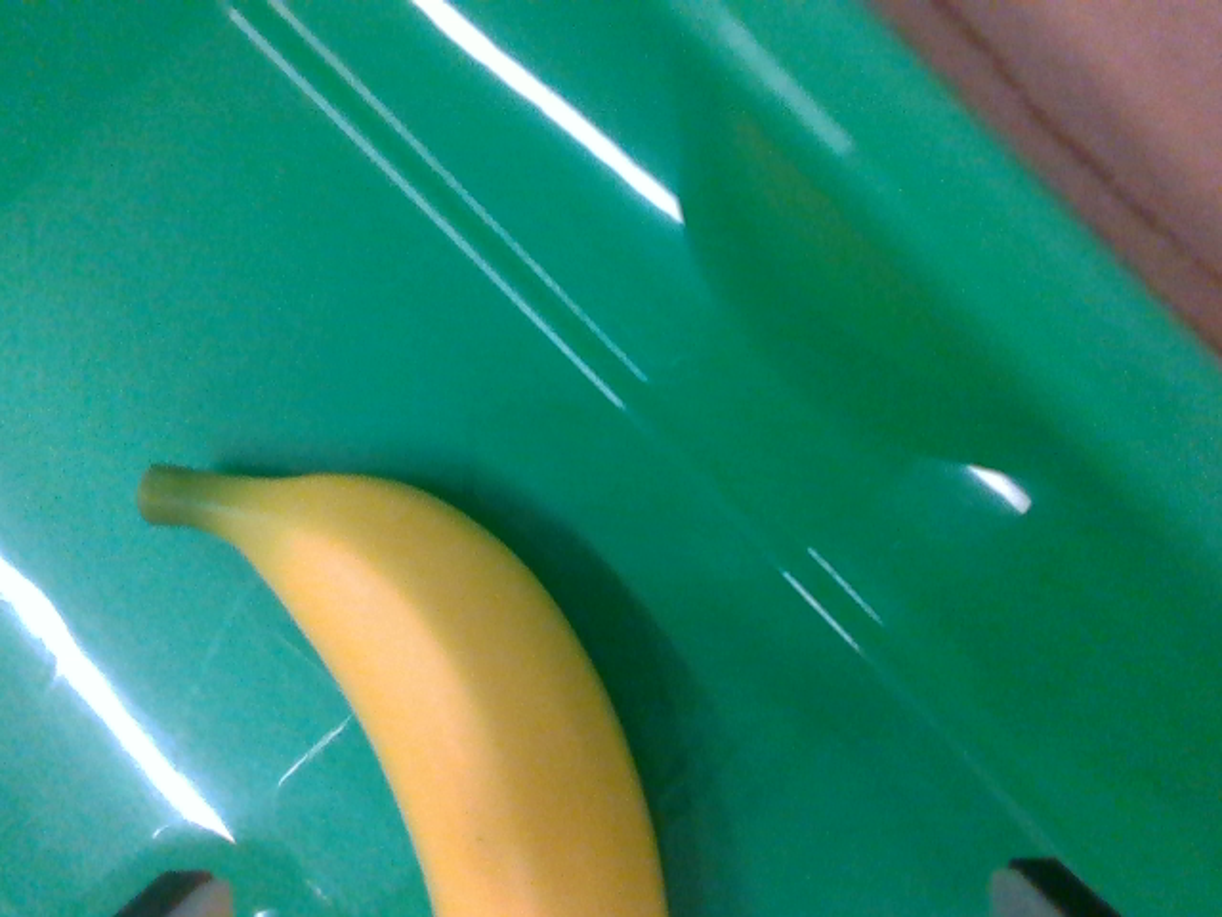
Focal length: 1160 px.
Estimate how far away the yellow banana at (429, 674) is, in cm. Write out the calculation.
Real size ~ 3.6 cm
Opposite edges: (361, 725), (543, 592)
Size in the image = sqrt((543 - 361)**2 + (725 - 592)**2) = 225 px
Depth = focal length * real size / size in the image = 1160 * 3.6 / 225 = 18.6 cm
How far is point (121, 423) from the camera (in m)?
0.215
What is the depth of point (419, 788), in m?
0.181
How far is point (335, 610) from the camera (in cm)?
18.4
